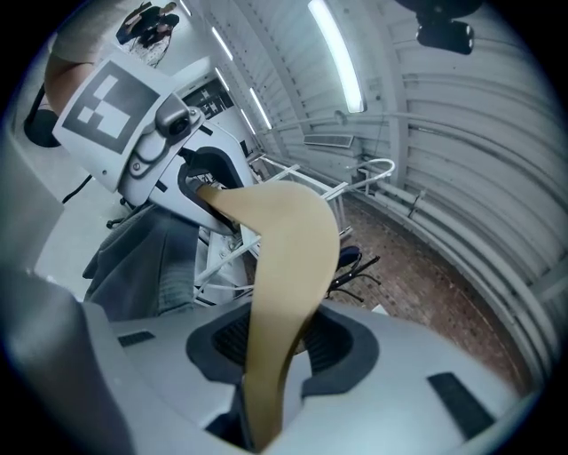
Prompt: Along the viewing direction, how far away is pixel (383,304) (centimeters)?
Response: about 89.9 cm

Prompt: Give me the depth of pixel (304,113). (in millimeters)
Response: about 2032 mm

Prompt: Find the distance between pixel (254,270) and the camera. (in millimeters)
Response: about 1678 mm

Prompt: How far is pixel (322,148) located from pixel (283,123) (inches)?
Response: about 71.0 in

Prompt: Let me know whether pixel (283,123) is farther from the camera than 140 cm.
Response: yes

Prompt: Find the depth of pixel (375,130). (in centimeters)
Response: about 118.6 cm

